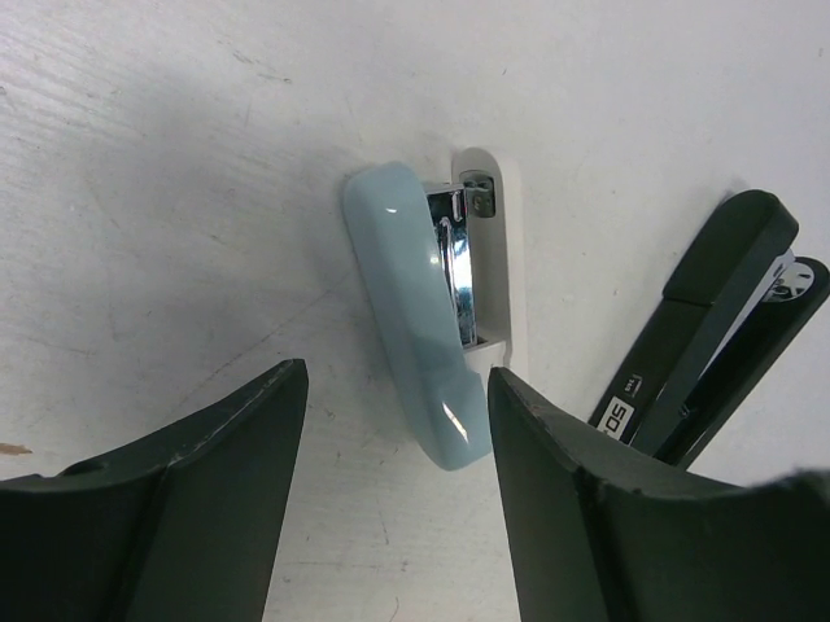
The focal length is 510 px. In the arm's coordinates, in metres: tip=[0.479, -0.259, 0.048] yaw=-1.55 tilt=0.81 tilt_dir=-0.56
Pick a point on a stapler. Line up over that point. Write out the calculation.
Stapler: at (739, 294)
Where the gripper would land: (356, 349)
Gap right in the picture ≈ 0.170 m
Gap up in the picture ≈ 0.008 m
Picture right, in the arm's axes = (cos(yaw), sin(yaw)) = (cos(-1.55), sin(-1.55)) = (0.021, -1.000)
Picture up, in the arm's axes = (-sin(yaw), cos(yaw)) = (1.000, 0.021)
Move = gap right * picture right + gap up * picture up = 0.170 * (0.021, -1.000) + 0.008 * (1.000, 0.021) = (0.012, -0.170) m
New position = tip + move = (0.479, -0.259) + (0.012, -0.170) = (0.491, -0.429) m
Length of the move = sqrt(0.012^2 + (-0.170)^2) = 0.170 m
Lined up to begin with (within 0.02 m)? 0.170 >= 0.02, so no
